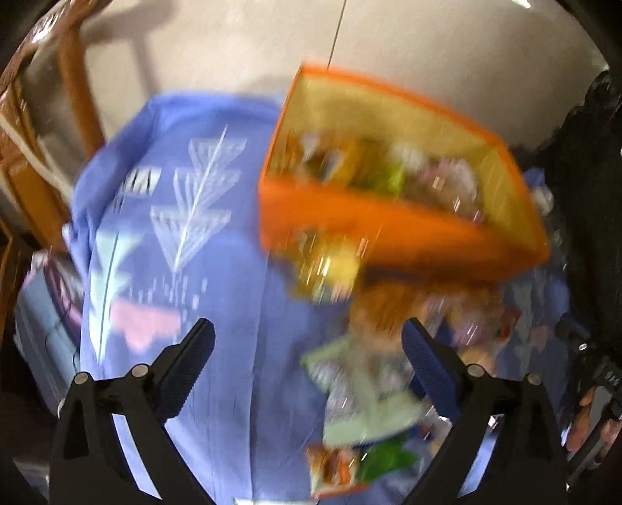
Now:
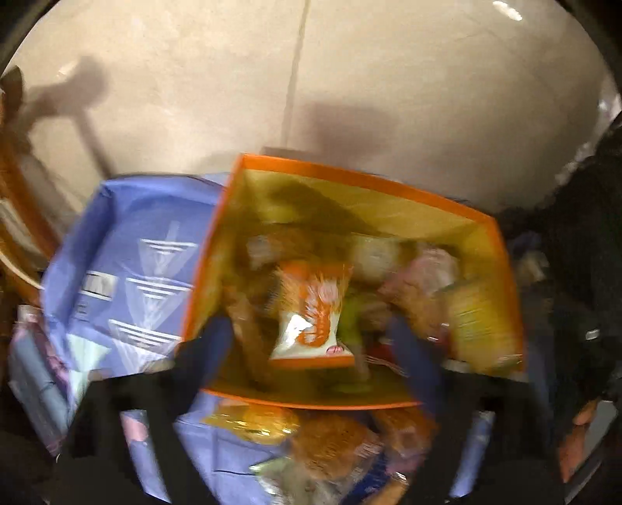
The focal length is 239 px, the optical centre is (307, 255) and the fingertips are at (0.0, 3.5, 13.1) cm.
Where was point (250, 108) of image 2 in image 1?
[305, 39]
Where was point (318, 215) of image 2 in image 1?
[361, 124]
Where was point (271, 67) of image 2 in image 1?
[326, 9]
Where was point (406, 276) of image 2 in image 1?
[437, 171]
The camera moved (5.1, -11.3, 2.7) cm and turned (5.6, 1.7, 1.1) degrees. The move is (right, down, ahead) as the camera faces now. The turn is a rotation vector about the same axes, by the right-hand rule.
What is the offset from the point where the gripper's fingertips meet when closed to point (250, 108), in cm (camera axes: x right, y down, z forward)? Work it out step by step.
In image 1: (305, 39)
Lens distortion: too large to triangulate
Depth ~ 23.5 cm
Right of the camera ~ -6.7 cm
Down from the camera ~ -17.2 cm
Offset = (right, down, depth) - fingertips = (-6.7, -17.2, 23.5) - (0.0, 3.5, 13.1) = (-6.7, -20.7, 10.4) cm
Is that point where the fingertips would close? no
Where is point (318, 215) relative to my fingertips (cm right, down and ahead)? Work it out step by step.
In image 1: (361, 124)
Lens distortion: too large to triangulate
Depth ~ 30.0 cm
Right of the camera = (x - centre x) * depth / focal length = (318 - 307) * 30.0 / 239 = 1.4 cm
Down from the camera = (y - centre y) * depth / focal length = (215 - 255) * 30.0 / 239 = -5.0 cm
Offset = (right, down, depth) - fingertips = (1.4, -5.0, 30.0) - (0.0, 3.5, 13.1) = (1.4, -8.5, 16.9) cm
Is that point where the fingertips would close? no
